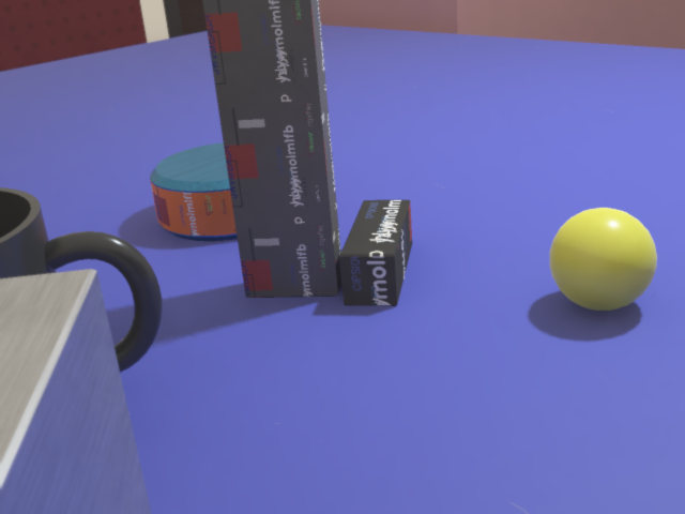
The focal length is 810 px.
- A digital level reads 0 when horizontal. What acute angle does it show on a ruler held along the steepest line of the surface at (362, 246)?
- 0 degrees
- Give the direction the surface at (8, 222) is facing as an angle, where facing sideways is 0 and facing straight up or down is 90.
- 0 degrees
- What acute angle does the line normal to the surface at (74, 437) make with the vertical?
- 90 degrees
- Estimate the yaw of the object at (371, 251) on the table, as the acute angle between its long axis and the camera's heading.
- 12 degrees
